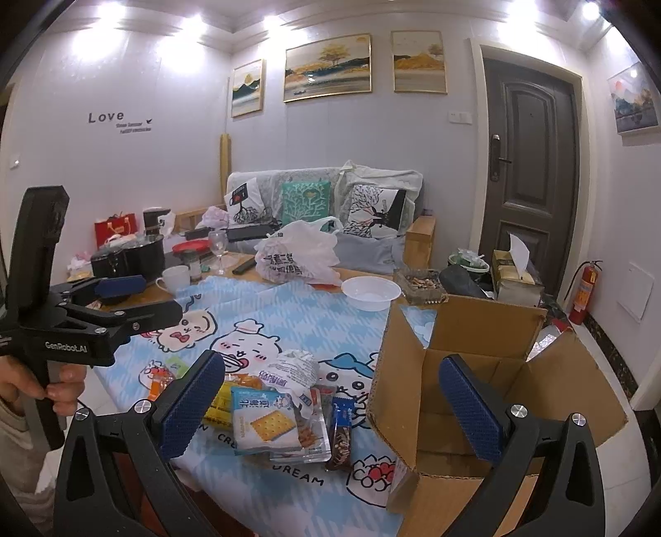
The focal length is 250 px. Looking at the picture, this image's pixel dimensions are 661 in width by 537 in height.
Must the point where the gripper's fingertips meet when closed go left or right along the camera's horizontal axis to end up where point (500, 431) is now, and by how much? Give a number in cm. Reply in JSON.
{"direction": "right", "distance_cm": 5.4}

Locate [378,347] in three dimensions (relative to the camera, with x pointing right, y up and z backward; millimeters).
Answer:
(90, -121, -452)

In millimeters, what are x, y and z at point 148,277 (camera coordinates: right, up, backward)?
(-567, 13, -648)

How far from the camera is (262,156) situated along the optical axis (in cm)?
207.9

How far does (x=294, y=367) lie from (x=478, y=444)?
27.8cm

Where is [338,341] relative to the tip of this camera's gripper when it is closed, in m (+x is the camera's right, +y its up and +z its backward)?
(0.016, -0.075, -0.337)

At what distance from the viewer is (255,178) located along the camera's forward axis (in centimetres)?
206.0

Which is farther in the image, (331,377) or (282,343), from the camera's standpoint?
(282,343)

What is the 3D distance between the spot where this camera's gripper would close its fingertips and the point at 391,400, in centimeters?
6.3

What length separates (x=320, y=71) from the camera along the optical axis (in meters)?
1.573

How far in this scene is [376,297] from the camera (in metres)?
0.622

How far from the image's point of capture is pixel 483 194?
148.9 cm

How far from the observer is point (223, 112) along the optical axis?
2.008m

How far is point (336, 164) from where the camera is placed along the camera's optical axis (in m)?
1.843

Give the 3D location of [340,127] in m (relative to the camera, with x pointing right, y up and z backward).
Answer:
(0.081, 1.206, -1.719)

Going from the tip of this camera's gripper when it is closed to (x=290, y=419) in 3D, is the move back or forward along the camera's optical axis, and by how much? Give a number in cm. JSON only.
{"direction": "forward", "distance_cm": 11.7}

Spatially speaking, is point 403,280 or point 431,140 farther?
point 431,140

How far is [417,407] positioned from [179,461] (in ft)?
0.919

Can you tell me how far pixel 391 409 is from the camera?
0.489ft

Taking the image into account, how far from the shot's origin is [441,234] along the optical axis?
1717mm

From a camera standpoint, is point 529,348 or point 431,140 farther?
point 431,140

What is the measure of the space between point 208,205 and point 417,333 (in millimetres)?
2368

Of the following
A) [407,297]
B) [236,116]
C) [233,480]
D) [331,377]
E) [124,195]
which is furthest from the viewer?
[236,116]

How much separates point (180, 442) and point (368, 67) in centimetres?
221.3

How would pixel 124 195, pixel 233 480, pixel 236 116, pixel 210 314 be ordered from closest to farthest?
pixel 233 480, pixel 210 314, pixel 124 195, pixel 236 116

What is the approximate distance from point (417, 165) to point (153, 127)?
6.965 feet

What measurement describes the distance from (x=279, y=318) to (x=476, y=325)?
40.4cm
